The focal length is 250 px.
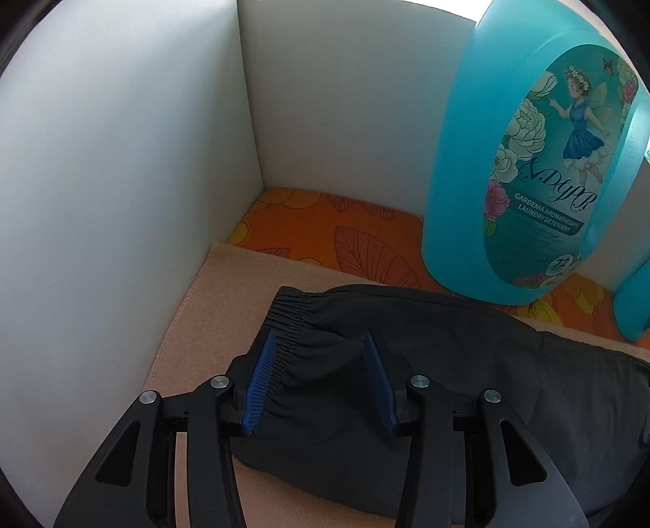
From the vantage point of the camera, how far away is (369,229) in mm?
232

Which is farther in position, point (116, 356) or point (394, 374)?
point (116, 356)

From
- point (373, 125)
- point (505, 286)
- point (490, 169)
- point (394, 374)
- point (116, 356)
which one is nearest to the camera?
point (394, 374)

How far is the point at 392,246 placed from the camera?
8.67 inches

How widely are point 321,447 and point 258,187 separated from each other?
25.4cm

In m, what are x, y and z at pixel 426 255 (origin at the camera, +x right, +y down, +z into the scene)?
(0.087, -0.012, 0.191)

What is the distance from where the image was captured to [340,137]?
7.92 inches

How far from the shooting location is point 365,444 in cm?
11.2

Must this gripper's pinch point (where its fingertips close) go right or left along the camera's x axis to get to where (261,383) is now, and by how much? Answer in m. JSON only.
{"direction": "left", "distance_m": 0.021}

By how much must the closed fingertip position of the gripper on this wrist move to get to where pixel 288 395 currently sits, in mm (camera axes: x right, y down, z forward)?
(-18, 38, 2)

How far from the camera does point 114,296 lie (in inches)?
4.90

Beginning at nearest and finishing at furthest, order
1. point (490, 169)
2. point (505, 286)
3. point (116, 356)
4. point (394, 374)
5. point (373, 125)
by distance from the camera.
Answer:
point (394, 374), point (490, 169), point (116, 356), point (505, 286), point (373, 125)

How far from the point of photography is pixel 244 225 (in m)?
0.238

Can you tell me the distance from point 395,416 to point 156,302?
0.184 meters

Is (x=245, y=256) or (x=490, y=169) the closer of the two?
(x=490, y=169)

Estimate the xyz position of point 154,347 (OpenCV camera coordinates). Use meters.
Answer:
(-0.137, 0.064, 0.169)

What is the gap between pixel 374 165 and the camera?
0.215 metres

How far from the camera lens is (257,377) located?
0.079 m

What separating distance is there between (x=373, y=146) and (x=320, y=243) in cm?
10.0

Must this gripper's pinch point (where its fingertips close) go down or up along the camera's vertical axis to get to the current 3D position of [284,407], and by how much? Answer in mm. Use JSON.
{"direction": "down", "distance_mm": 44}

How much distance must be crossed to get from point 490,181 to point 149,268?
22.9 cm

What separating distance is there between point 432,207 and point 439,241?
2.6 centimetres

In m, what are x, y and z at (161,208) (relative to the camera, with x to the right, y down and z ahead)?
(-0.113, -0.044, 0.150)

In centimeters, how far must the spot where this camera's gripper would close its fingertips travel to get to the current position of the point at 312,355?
1.9

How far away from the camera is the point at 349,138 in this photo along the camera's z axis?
0.199 metres

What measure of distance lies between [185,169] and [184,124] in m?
0.036

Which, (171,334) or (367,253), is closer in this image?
(171,334)
